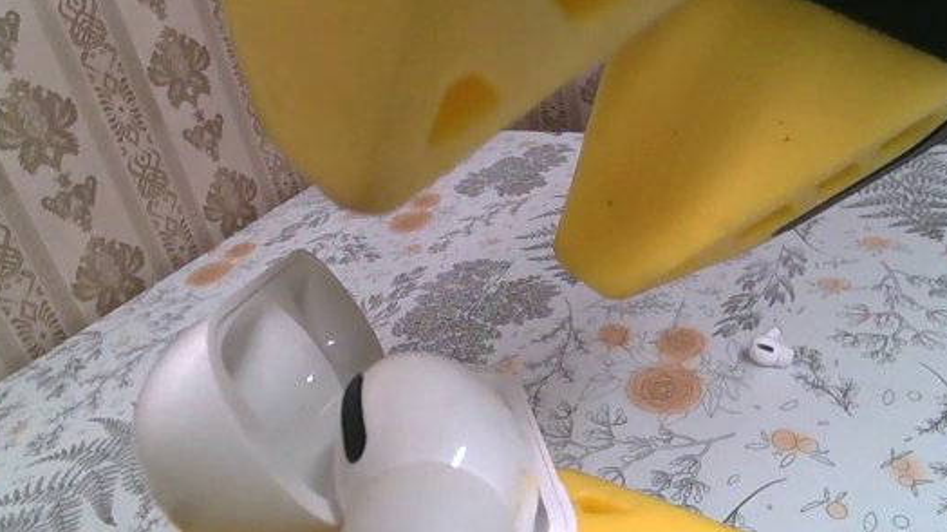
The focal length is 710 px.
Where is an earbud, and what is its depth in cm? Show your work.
Position in the image: (432, 465)
Edge pixels: (340, 506), (521, 506)
Apparent size = 521 - 340 = 181 px
Real size ≈ 1.3 cm
Depth = focal length * real size / apparent size = 710 * 1.3 / 181 = 5.1 cm
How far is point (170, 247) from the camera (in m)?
0.648
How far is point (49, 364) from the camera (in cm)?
53.4
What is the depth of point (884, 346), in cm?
36.8
